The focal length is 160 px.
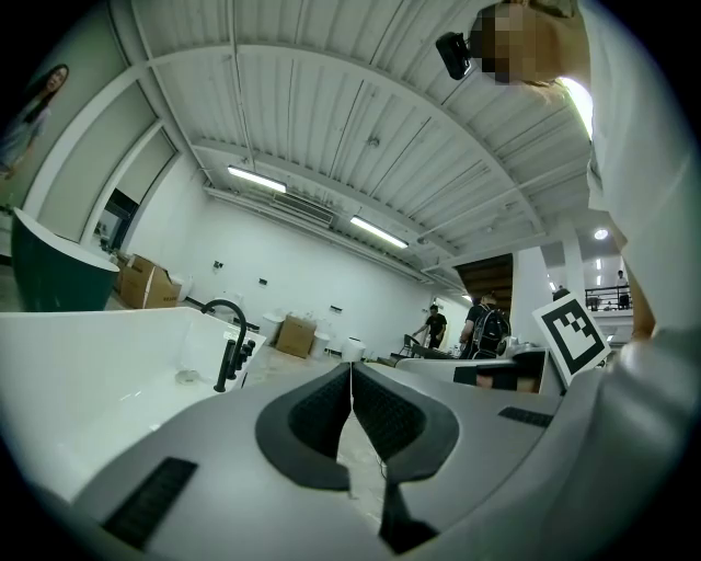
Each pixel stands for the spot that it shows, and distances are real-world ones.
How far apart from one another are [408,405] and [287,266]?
385.9cm

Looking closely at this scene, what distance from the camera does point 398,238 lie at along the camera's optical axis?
2924 millimetres

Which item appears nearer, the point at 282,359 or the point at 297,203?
the point at 282,359

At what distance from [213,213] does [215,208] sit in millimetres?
127

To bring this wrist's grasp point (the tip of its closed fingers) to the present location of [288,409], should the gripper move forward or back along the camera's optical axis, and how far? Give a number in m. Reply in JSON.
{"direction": "back", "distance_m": 0.035}

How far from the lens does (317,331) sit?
3.421m

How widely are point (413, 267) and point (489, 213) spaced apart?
2.660m

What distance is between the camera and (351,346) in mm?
3396

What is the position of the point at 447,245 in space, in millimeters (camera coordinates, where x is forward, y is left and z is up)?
(2957, -1939, 739)

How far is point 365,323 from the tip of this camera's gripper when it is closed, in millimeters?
4040

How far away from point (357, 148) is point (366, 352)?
4094mm

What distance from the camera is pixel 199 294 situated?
296.0 cm

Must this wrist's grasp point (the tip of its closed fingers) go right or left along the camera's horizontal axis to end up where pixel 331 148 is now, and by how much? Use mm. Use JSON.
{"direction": "left", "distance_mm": 249}

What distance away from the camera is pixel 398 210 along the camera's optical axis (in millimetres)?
2673

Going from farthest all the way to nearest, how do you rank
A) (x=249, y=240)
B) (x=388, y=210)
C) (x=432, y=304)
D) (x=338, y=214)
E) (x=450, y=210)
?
(x=432, y=304)
(x=249, y=240)
(x=338, y=214)
(x=388, y=210)
(x=450, y=210)

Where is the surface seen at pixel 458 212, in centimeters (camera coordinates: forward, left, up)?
(215.0, -166.6, 109.2)

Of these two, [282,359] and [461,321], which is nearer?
[282,359]

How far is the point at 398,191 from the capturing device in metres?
2.257

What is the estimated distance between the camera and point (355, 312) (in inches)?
156.50

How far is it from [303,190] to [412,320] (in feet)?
13.730

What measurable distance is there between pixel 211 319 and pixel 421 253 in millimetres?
3989

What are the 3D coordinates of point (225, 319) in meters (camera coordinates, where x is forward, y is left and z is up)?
(2.642, 2.329, -0.679)

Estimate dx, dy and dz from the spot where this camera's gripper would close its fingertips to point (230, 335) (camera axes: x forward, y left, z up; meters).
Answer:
(1.025, 0.966, -0.371)

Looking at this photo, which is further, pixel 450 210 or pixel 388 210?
pixel 388 210

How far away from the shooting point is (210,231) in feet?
10.299

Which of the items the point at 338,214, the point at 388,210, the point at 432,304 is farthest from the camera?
the point at 432,304

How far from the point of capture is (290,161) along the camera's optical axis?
2.207m
